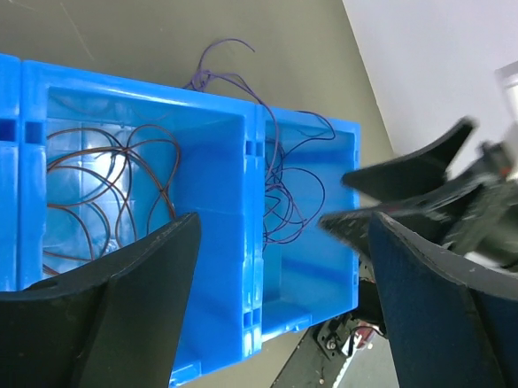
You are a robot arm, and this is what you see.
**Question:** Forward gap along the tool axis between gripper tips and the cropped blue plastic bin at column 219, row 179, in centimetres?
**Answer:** 10.2 centimeters

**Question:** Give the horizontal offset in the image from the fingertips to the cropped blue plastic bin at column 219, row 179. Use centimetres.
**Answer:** Left by 5.3 centimeters

